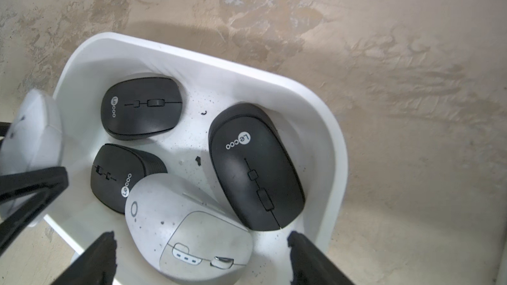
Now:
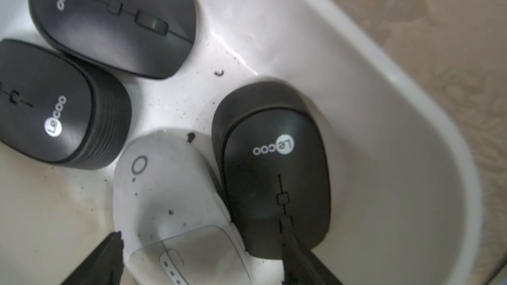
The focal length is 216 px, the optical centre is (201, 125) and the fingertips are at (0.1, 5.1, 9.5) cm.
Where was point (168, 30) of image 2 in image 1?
[165, 102]
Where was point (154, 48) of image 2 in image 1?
[161, 114]
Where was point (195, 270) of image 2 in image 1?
[199, 247]
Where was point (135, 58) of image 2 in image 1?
[154, 124]
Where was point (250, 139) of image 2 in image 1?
[222, 141]
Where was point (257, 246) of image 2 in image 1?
[251, 219]
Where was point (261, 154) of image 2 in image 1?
[231, 148]
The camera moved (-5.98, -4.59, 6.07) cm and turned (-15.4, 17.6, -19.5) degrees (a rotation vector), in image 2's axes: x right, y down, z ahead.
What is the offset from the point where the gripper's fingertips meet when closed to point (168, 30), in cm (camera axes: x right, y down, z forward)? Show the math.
Same point in image 1: (165, 102)
Lens distortion: small
Without the rotation = (165, 102) rotated by (15.4, -17.6, 19.5) degrees = (109, 9)
Shift in x = 109 - 168 = -59 px
Pixels from centre = 109 - 201 = -92 px
Depth = (focal length * move right - pixels from centre * move ahead) / shift = (216 * (-5.98) - (-92) * 6.07) / (-59) = (-1291.68 - (-558.44)) / (-59) = -733.24 / (-59) = 12.4 cm
Right of the camera ≈ -1.9 cm
Down from the camera ≈ -5.1 cm
From the fingertips = (right, down, depth) - fingertips = (-1.9, -5.1, 12.4) - (0.1, 5.1, 9.5) = (-2.0, -10.2, 2.9) cm
If I closed now, would that point be between the fingertips? no
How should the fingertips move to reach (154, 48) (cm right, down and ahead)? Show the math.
Same point in image 1: (161, 114)
Lens distortion: small
Without the rotation = (161, 114) rotated by (15.4, -17.6, 19.5) degrees = (100, 21)
Shift in x = 100 - 154 = -54 px
Pixels from centre = 100 - 201 = -101 px
Depth = (focal length * move right - pixels from centre * move ahead) / shift = (216 * (-5.98) - (-101) * 6.07) / (-54) = (-1291.68 - (-613.07)) / (-54) = -678.61 / (-54) = 12.6 cm
Right of the camera ≈ -2.8 cm
Down from the camera ≈ -4.2 cm
From the fingertips = (right, down, depth) - fingertips = (-2.8, -4.2, 12.6) - (0.1, 5.1, 9.5) = (-2.9, -9.3, 3.1) cm
If I closed now, would that point be between the fingertips? no
